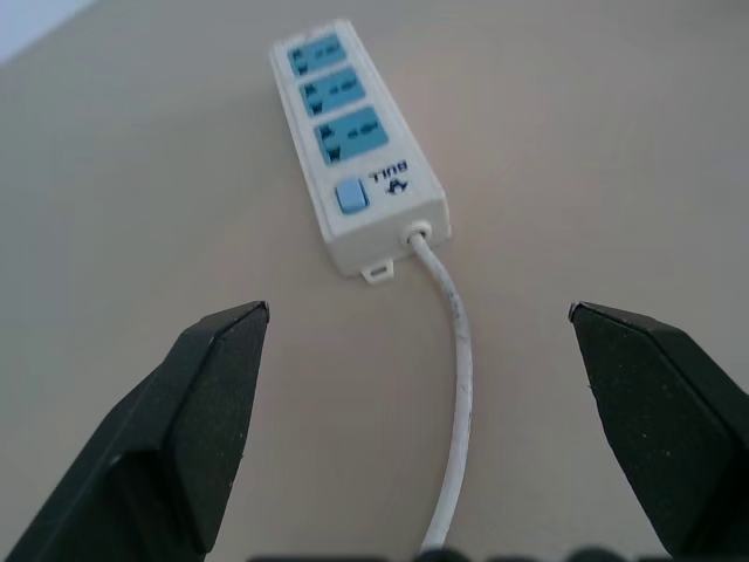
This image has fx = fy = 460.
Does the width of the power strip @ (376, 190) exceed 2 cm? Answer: yep
